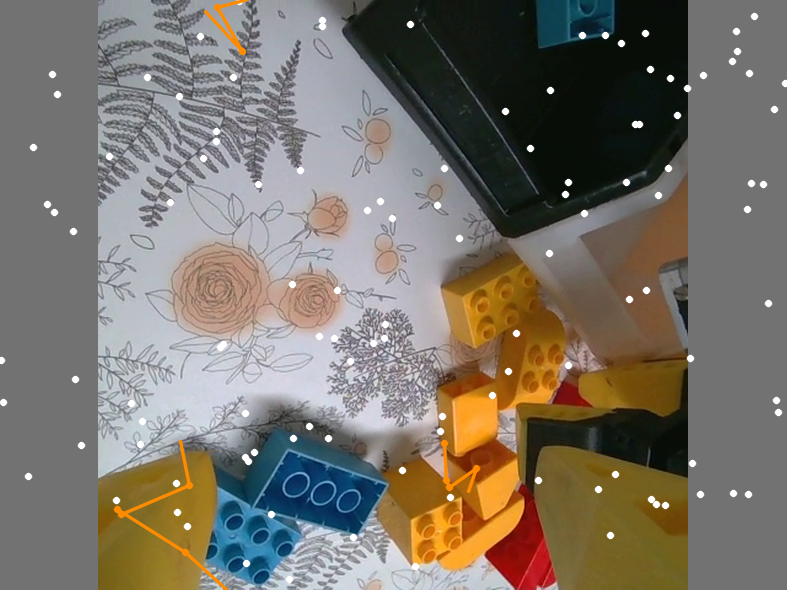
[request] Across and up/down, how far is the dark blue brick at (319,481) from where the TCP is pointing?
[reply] 2cm left, then 10cm down
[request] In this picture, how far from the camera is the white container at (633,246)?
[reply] 32cm
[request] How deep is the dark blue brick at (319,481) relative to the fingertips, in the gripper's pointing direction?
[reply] 9cm
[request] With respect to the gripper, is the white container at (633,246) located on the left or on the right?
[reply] right
